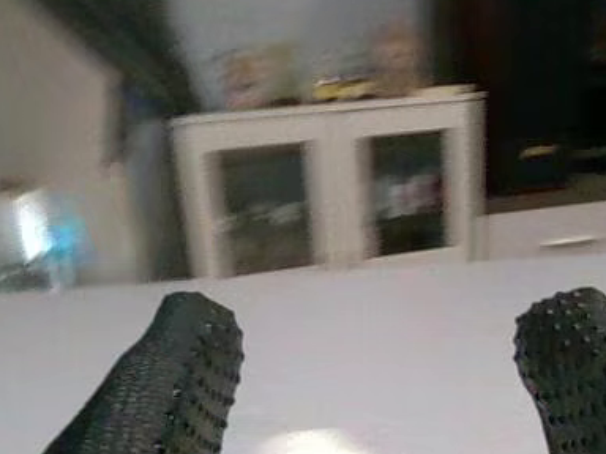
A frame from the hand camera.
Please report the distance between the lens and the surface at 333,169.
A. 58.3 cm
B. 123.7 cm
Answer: B.
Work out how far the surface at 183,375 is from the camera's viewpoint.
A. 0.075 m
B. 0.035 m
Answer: A.
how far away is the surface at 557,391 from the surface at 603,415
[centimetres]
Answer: 1.4 cm.
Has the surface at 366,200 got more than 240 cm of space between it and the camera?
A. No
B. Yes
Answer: A.
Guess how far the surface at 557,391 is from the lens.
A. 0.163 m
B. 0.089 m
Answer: B.
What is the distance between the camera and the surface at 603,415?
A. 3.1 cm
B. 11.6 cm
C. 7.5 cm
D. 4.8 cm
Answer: C.
